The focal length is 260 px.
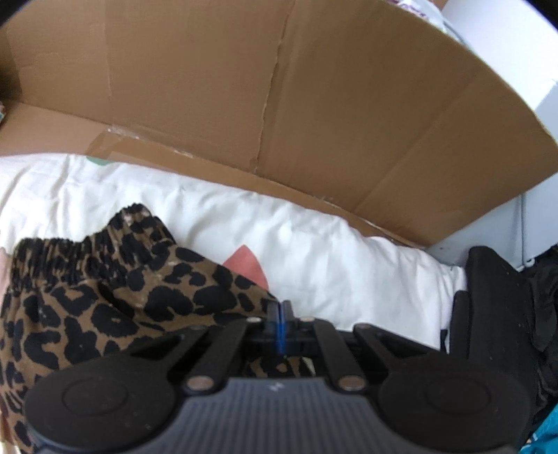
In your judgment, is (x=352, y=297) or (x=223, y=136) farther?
(x=223, y=136)

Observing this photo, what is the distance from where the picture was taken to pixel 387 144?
0.742ft

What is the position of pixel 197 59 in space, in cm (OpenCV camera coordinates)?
(-7.7, -18.5, 19.7)

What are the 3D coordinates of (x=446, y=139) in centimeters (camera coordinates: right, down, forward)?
(16.4, -10.3, 19.2)

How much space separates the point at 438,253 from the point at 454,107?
0.170 metres

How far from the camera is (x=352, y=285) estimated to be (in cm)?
21.2

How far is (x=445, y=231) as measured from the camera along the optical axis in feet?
0.916

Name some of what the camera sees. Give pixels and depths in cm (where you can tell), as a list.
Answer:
- leopard-print garment (115,297)
- flattened cardboard box (279,105): 22.6 cm
- gathered elastic waistband (70,251)
- white printed bed cover (331,251): 22.1 cm

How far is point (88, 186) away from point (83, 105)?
19.3 centimetres

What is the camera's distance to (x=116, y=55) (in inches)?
7.66

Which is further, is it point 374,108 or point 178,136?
point 178,136

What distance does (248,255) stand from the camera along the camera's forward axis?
0.665 feet

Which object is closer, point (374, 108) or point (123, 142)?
point (374, 108)

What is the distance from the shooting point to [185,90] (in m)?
0.232

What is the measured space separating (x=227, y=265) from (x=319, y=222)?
0.093 m

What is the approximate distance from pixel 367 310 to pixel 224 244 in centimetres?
13.1

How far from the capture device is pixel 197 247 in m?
0.194

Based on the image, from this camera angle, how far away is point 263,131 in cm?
25.7
